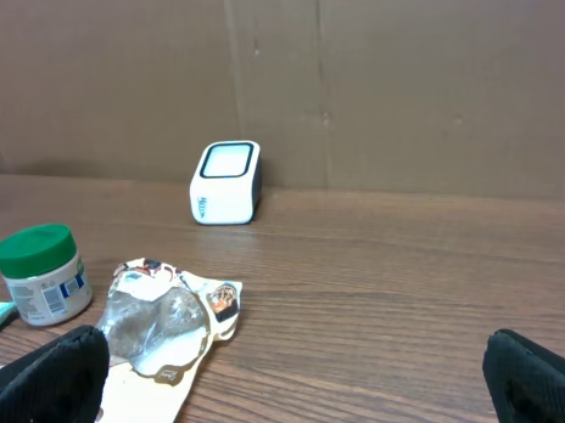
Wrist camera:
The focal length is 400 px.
Estimate the left/right move needed to align the gripper with the barcode at pixel <54, 300>. [cm]
Answer:
left by 23.8
Quick sanity check: is the green ribbed cap closer than 60 centimeters to the end effector tips? True or false?
Answer:
True.
Would the hand remain short of the barcode at pixel <54, 300> following a 10 centimeters forward move along its axis? True or false?
Answer:
True.
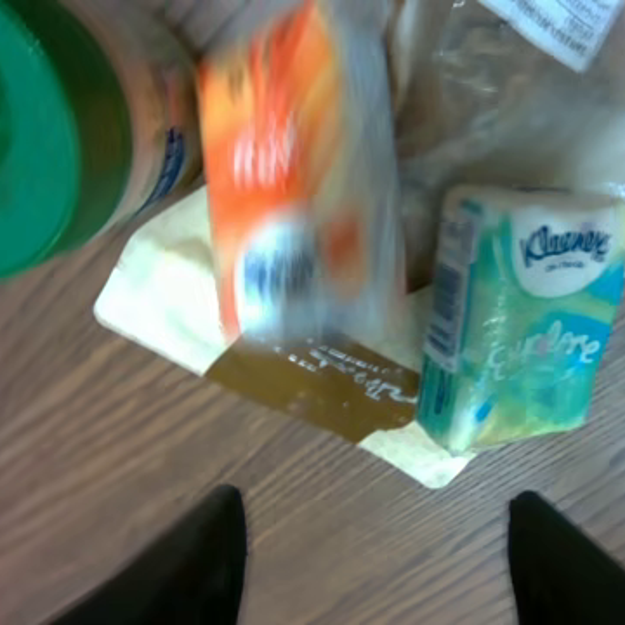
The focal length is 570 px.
Estimate the left/right move needed to align the gripper with the teal packet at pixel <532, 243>. [cm]
Answer:
right by 3.8
Quick sanity check: is the green-lidded jar closer than 6 centimeters to the end effector tips? True or false?
Answer:
False.
Would the hand remain short of the teal packet following a 3 centimeters forward move along its axis? True or false?
Answer:
True.
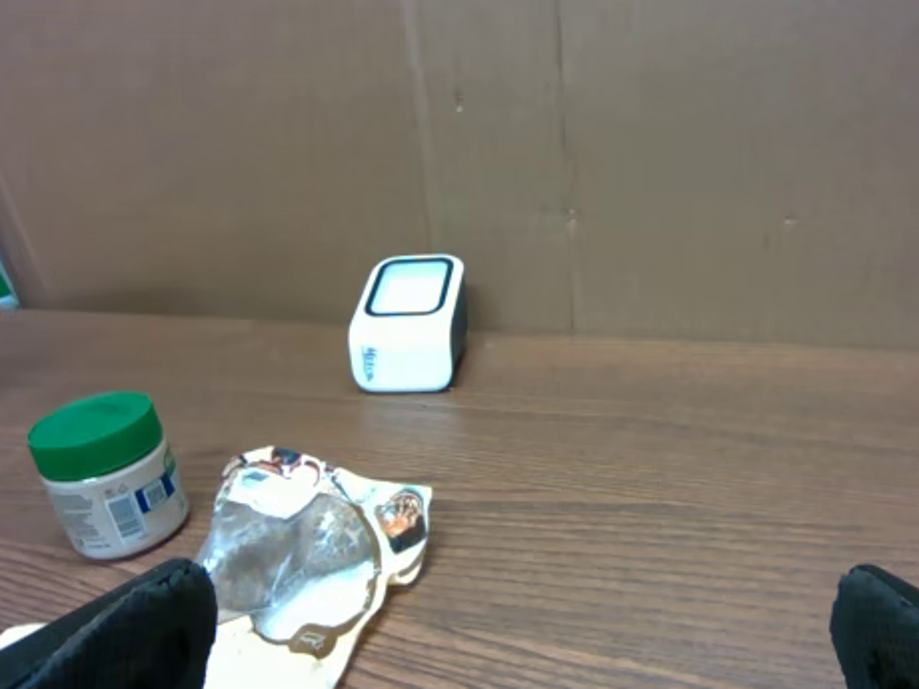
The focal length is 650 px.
Estimate the left/right move needed to align the gripper with the green cap. [cm]
Answer:
left by 24.8
Would the hand remain short of the green cap following a 50 centimeters forward move along its axis? True or false?
Answer:
False.
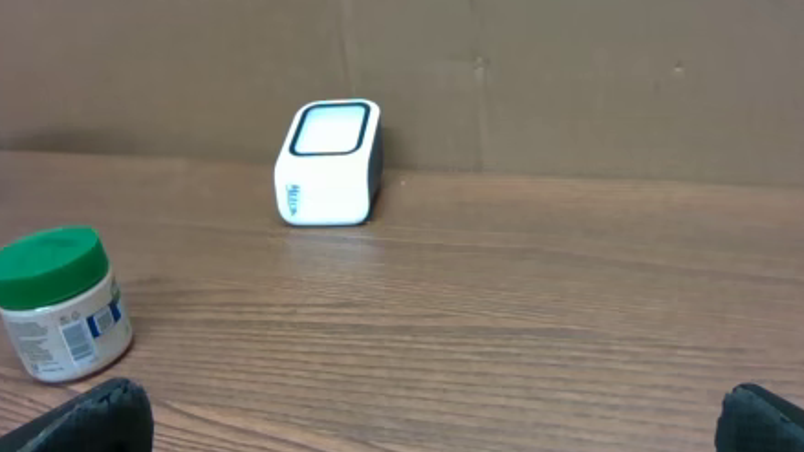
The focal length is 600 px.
Estimate the left/right move needed to align the gripper with the green cap. [cm]
Answer:
left by 24.3
Would the hand remain short of the green cap following a 40 centimeters forward move along its axis? True or false?
Answer:
False.
